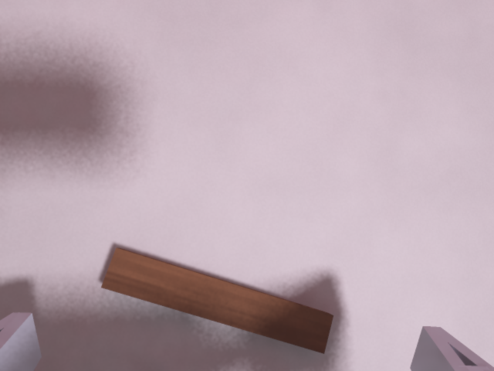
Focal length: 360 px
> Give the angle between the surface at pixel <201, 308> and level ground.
0°
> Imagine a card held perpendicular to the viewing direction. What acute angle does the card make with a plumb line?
76°
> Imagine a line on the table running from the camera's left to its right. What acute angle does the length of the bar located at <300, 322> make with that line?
18°
